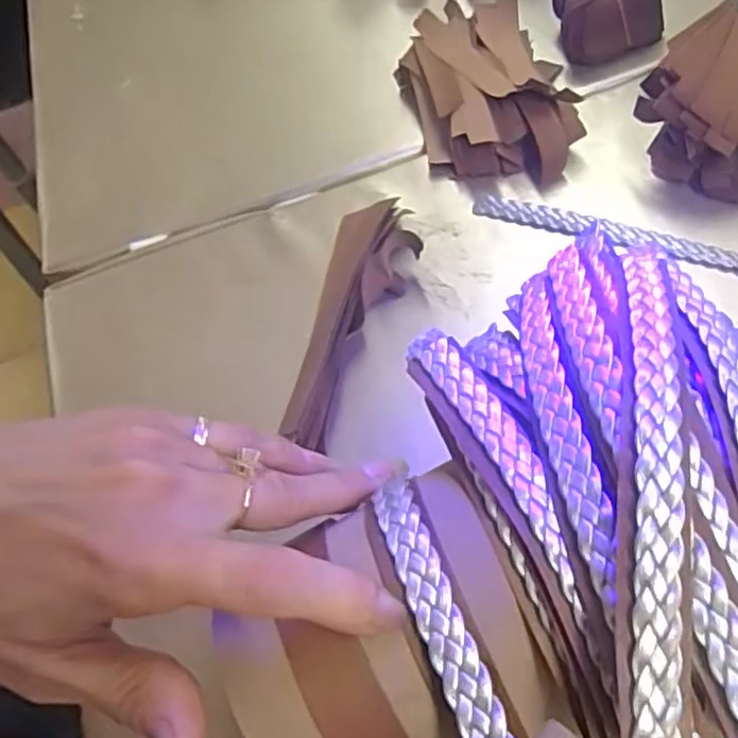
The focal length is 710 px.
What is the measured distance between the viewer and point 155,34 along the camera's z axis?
0.630 metres

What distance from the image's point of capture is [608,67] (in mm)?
474

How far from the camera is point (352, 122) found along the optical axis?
1.736 ft

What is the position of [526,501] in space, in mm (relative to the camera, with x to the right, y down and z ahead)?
(50, 40, 210)

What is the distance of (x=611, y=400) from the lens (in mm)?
199

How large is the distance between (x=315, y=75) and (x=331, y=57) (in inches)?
0.79

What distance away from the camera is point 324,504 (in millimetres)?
256

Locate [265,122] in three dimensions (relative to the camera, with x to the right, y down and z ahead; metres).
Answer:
(-0.064, -0.184, 0.562)

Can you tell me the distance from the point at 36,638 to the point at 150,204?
36.8 centimetres

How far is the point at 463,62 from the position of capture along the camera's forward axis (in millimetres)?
463

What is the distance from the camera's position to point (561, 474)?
0.207 m

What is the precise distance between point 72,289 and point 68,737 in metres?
0.247

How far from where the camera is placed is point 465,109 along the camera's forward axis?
0.436 meters

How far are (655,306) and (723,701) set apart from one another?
0.126 metres

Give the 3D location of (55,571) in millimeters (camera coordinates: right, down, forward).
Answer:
(-76, 53, 216)

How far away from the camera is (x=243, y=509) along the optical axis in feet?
0.782
